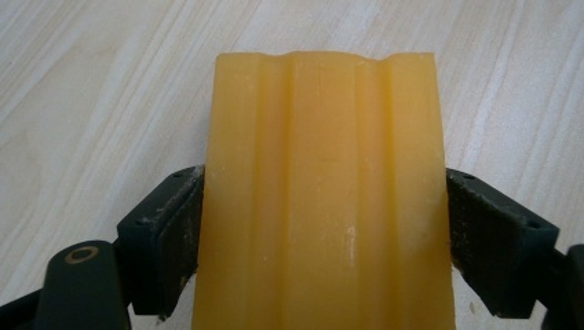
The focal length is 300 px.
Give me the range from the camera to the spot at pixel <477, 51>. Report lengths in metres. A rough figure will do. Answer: The depth is 0.13 m.
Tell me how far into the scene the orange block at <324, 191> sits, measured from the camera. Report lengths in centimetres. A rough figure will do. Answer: I'd say 7 cm.
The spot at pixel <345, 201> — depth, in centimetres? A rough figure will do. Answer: Roughly 7 cm from the viewpoint.
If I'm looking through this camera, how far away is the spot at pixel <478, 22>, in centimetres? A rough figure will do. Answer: 13 cm.
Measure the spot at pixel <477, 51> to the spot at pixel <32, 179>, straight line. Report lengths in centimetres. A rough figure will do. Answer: About 20 cm, straight-line.
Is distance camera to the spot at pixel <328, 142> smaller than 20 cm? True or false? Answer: true
